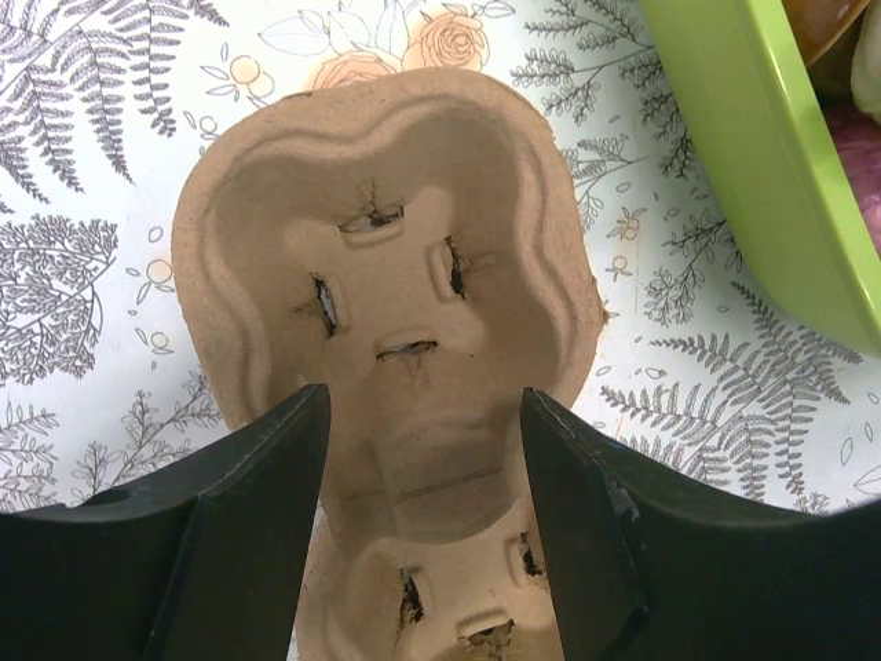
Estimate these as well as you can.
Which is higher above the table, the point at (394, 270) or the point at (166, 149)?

The point at (394, 270).

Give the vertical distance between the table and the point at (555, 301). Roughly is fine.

3 in.

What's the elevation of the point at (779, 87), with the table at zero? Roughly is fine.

3 in.

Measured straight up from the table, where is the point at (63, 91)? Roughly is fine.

0 in.

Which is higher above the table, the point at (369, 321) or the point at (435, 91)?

The point at (435, 91).

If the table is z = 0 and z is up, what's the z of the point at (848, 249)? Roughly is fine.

3 in.

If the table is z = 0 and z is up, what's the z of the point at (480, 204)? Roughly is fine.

2 in.

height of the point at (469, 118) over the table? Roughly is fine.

3 in.

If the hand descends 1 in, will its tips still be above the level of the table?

Yes.

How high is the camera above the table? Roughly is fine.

8 in.

